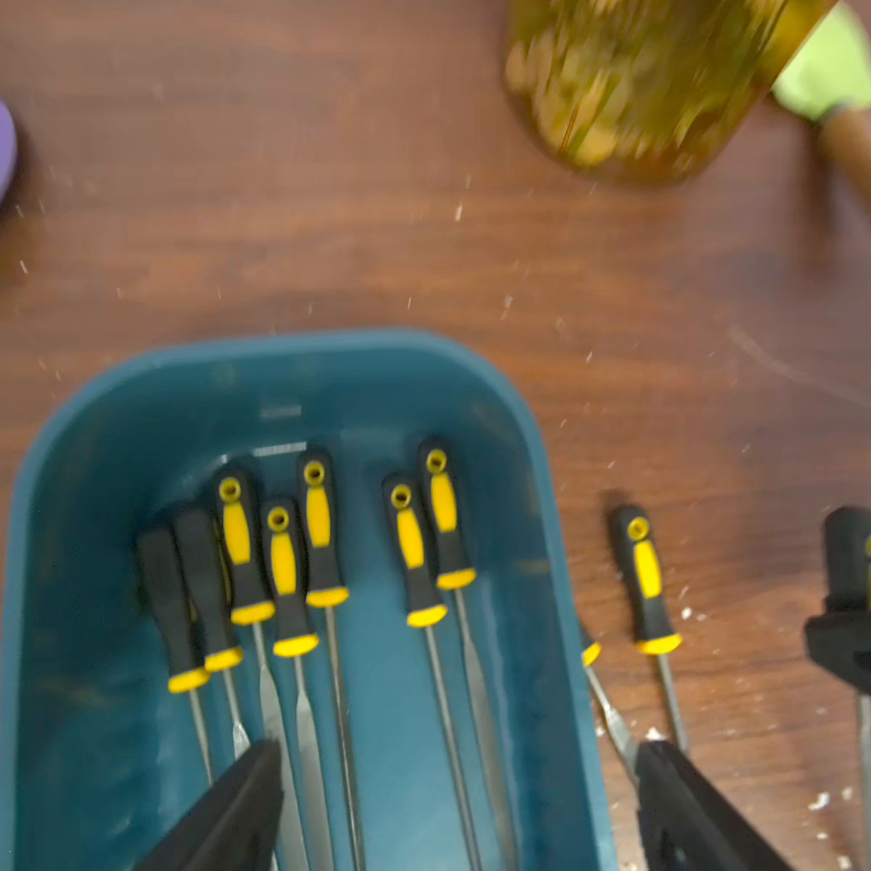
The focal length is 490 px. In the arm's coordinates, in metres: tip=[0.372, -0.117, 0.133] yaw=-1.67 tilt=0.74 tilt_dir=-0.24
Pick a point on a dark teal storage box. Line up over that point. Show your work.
Dark teal storage box: at (97, 766)
Where the gripper would land: (419, 675)
Error right in the image ≈ -0.106 m
Error up in the image ≈ -0.021 m
Image right, in the arm's axes = (cos(yaw), sin(yaw)) = (cos(-1.67), sin(-1.67)) = (-0.099, -0.995)
Image up, in the arm's axes = (-sin(yaw), cos(yaw)) = (0.995, -0.099)
Move = error right · image right + error up · image up = -0.106 · (-0.099, -0.995) + (-0.021) · (0.995, -0.099) = (-0.010, 0.108) m
Target = tip + move = (0.372, -0.117) + (-0.010, 0.108) = (0.362, -0.009) m
Distance to move = √((-0.010)² + 0.108²) = 0.108 m
Lined up already (within 0.02 m)? 0.108 ≥ 0.02, so no
